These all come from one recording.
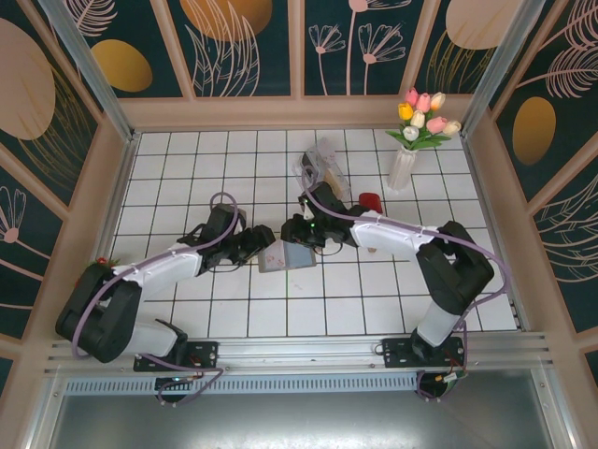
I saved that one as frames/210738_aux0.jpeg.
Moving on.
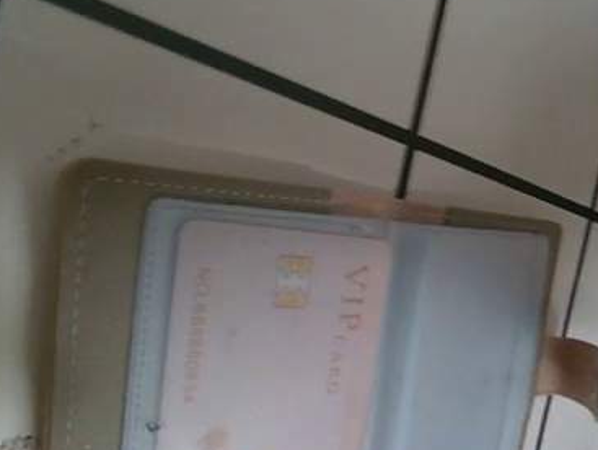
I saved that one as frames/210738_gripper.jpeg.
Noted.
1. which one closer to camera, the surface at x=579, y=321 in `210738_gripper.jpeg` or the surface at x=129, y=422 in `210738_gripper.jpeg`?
the surface at x=129, y=422 in `210738_gripper.jpeg`
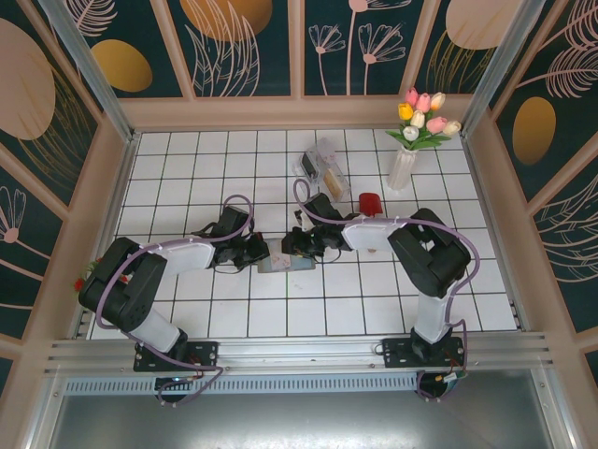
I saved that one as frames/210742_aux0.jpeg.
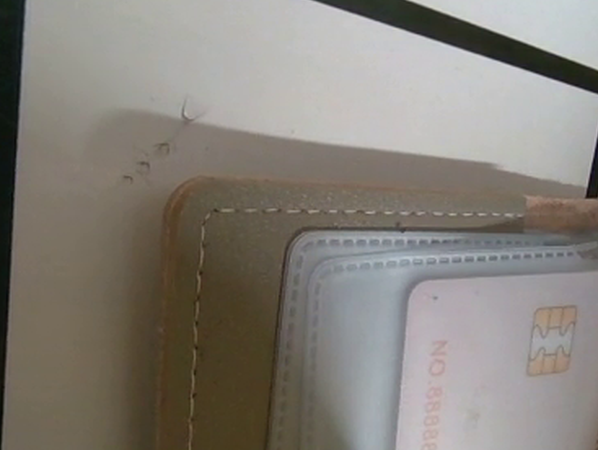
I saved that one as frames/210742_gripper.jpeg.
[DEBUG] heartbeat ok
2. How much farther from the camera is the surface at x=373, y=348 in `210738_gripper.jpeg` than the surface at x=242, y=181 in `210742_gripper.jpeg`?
2.9 inches
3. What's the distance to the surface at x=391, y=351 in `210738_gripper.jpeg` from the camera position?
6.2 inches
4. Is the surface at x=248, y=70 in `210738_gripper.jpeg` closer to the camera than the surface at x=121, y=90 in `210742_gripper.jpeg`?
no
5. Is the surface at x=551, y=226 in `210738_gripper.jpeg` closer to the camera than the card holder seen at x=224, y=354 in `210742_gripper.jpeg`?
no
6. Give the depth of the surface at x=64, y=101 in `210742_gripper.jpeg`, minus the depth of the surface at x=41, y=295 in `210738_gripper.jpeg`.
-1.7 inches
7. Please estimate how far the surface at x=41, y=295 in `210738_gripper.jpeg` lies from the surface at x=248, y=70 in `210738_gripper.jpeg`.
2.4 inches
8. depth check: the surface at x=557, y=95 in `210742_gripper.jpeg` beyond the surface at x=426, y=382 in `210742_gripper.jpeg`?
yes
